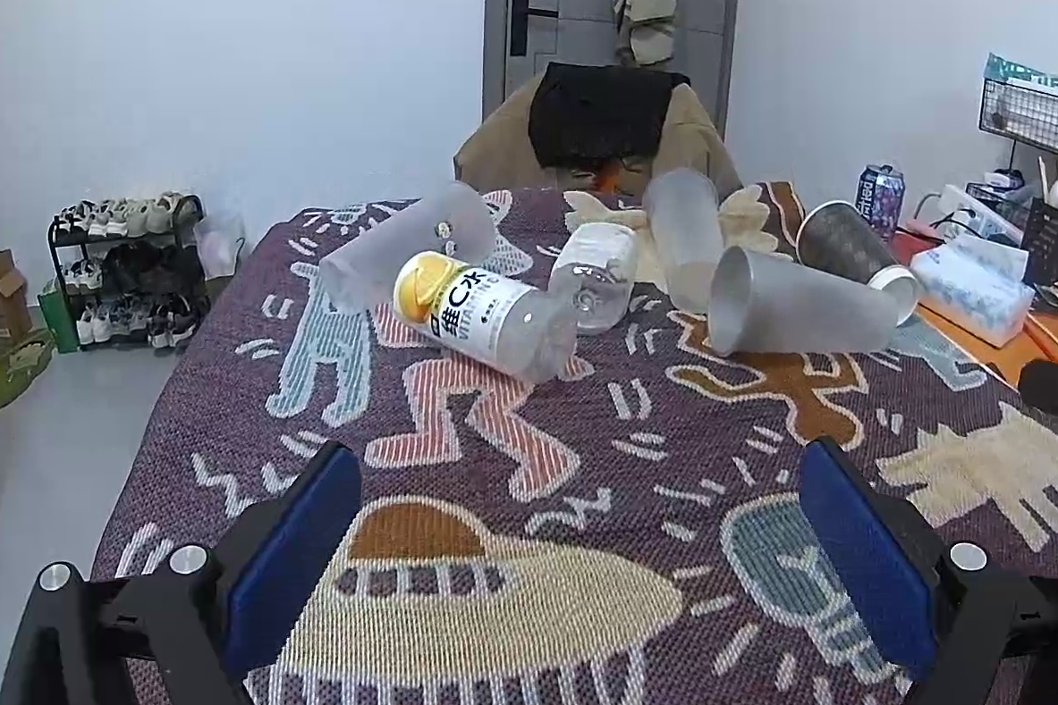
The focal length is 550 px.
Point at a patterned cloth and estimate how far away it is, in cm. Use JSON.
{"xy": [579, 642], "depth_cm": 20.1}
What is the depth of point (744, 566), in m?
0.240
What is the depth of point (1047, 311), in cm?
53.5
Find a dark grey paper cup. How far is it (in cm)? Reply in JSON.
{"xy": [837, 239], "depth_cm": 50.7}
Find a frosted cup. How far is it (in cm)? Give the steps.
Position in the image: (678, 203)
Edge pixels: (657, 250), (720, 232)
Size in the image = √((720 − 657)² + (250 − 232)²) = 66 px
True size ≈ 6.6 cm
Depth = focal length × true size / size in the image = 550 × 6.6 / 66 = 55.0 cm
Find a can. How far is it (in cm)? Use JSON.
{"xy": [882, 183], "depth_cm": 61.5}
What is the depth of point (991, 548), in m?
0.229
